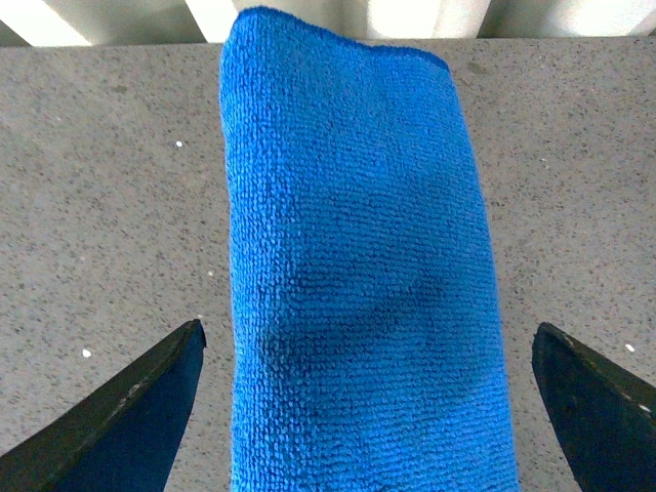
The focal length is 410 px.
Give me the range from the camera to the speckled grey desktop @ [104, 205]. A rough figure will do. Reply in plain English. The distance between the camera and the speckled grey desktop @ [104, 205] comes out to 31 centimeters.
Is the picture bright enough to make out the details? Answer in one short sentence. Yes, the light is good enough to see the fabric's texture and the speckles clearly.
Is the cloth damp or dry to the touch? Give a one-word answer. Unknown
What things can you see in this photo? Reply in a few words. Blue cloth, speckled surface, two dark gripper fingers
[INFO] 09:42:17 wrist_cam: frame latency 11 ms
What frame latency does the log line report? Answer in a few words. 11 ms
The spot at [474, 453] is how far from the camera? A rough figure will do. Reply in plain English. The range from the camera to the spot at [474, 453] is 14 centimeters.
